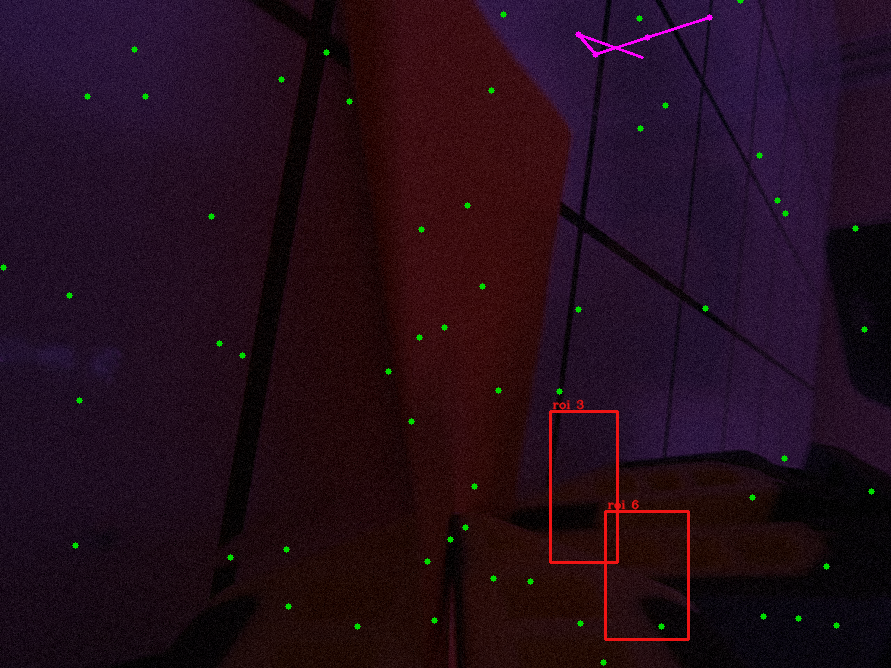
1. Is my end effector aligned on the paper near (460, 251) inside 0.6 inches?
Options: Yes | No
No
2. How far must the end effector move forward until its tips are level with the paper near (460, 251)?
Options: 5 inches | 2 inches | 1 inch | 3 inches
2 inches
